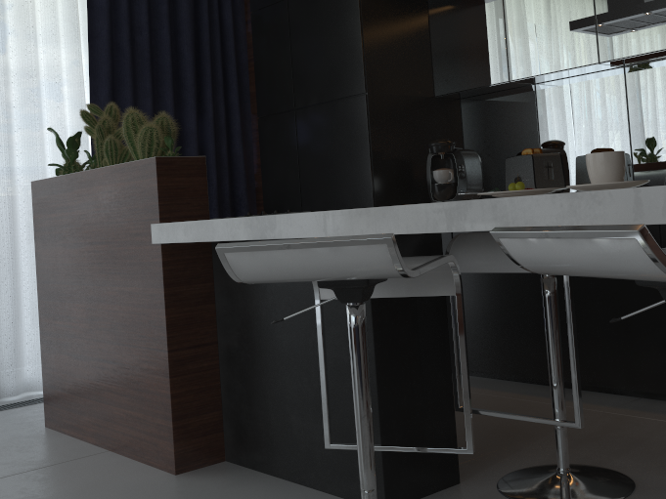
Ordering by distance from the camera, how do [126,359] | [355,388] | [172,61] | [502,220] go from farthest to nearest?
[172,61]
[126,359]
[355,388]
[502,220]

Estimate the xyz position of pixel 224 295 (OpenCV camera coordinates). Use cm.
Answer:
(-34, 14, 272)

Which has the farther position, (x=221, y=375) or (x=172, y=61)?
(x=172, y=61)

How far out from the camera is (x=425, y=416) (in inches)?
90.8

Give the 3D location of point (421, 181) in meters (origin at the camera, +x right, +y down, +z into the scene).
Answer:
(0.45, -0.35, 4.36)

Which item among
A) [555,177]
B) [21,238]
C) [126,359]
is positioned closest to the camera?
[126,359]

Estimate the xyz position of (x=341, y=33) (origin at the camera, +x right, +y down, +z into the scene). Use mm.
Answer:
(43, -1075, 4232)

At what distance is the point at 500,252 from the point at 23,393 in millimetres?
2907

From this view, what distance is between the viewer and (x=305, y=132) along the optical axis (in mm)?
4522

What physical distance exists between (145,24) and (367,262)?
10.6ft

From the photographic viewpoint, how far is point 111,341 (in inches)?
116

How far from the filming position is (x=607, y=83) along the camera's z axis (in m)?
3.86

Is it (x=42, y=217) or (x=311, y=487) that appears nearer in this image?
(x=311, y=487)

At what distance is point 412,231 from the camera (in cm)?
176

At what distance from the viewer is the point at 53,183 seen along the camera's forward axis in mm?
3264

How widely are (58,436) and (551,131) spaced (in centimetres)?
256

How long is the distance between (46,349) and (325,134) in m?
1.75

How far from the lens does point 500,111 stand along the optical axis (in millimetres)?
4353

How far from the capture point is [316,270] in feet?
5.51

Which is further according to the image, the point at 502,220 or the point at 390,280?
the point at 390,280

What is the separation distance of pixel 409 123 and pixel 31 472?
7.88ft

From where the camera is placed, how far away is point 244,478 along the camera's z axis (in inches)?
102

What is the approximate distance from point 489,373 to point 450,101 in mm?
1525
